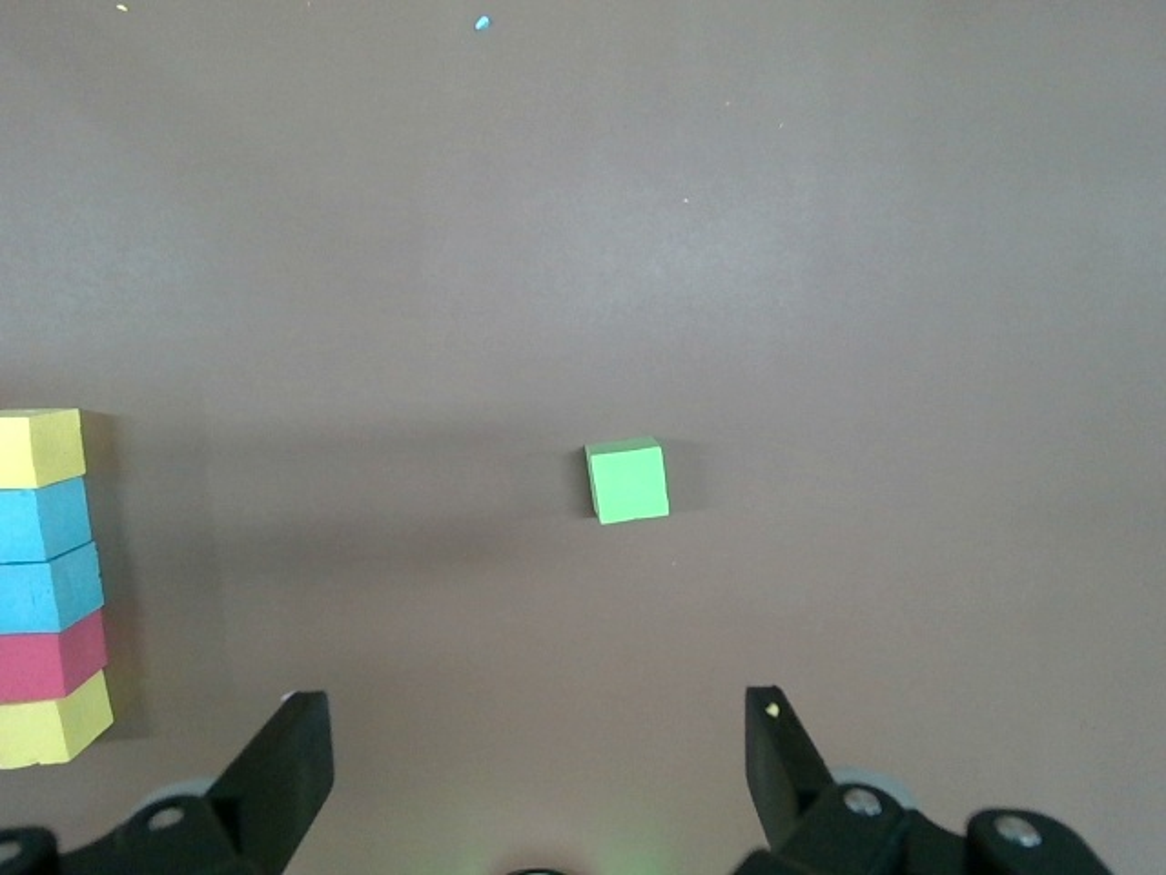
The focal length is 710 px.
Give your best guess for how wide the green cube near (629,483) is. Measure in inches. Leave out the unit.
2.4
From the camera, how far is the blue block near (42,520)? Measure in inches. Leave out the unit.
22.5
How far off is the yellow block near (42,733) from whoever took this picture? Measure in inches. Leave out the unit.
23.6
